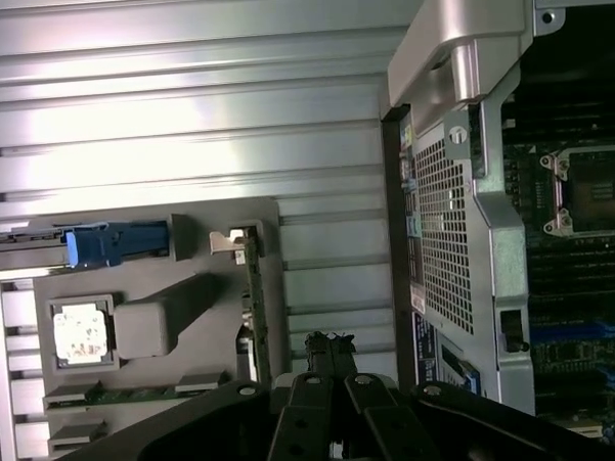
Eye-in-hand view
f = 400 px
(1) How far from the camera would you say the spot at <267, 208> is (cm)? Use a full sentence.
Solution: The spot at <267, 208> sits 34.8 centimeters from the camera.
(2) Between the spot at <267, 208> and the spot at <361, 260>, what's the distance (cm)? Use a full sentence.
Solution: The real-world distance between the spot at <267, 208> and the spot at <361, 260> is approximately 9.4 centimeters.
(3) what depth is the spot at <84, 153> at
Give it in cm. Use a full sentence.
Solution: Relative to the camera, the spot at <84, 153> sits at a depth of 35.3 centimeters.
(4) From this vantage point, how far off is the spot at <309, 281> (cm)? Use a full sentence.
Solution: Relative to the camera, the spot at <309, 281> sits at a depth of 35.5 centimeters.
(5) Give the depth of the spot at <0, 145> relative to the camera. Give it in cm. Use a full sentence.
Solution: The camera sees the spot at <0, 145> at a depth of 35.5 centimeters.
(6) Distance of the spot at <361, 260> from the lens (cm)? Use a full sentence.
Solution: The camera is separated from the spot at <361, 260> by 35.3 centimeters.
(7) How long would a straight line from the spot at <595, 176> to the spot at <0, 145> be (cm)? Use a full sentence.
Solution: As the crow flies, the spot at <595, 176> to the spot at <0, 145> is 51.4 centimeters.
